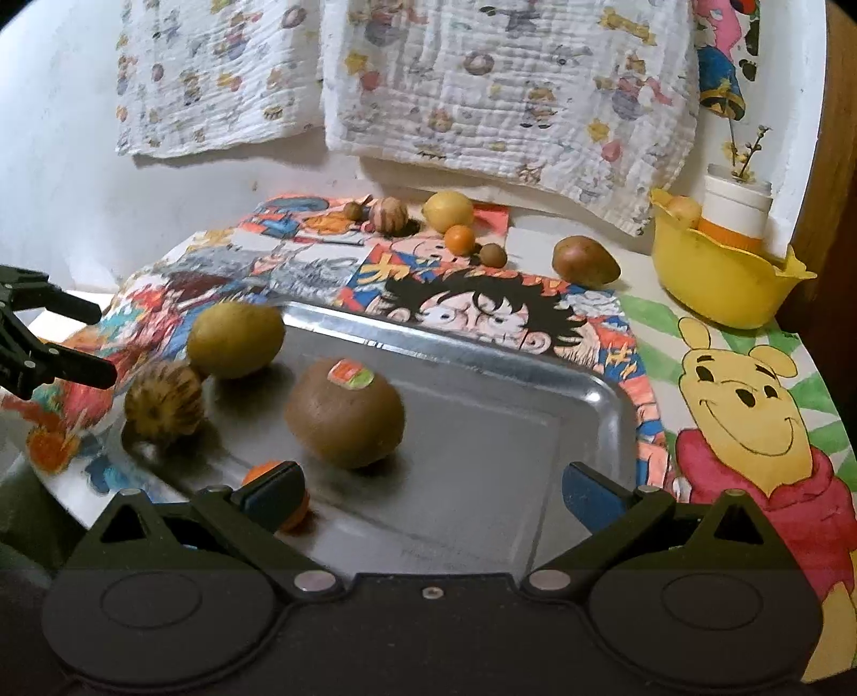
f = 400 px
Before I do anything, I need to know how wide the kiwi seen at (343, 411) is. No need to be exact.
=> The true width of the kiwi seen at (343, 411) is 0.06 m.
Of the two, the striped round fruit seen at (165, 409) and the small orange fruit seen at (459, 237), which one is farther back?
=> In terms of distance to the camera, between the striped round fruit seen at (165, 409) and the small orange fruit seen at (459, 237) the larger belongs to the small orange fruit.
